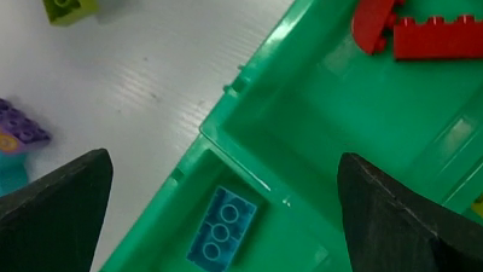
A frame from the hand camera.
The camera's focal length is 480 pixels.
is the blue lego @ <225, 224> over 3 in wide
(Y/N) N
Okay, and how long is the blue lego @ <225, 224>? About 2.3 in.
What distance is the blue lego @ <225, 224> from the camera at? It's roughly 13.3 in from the lens.
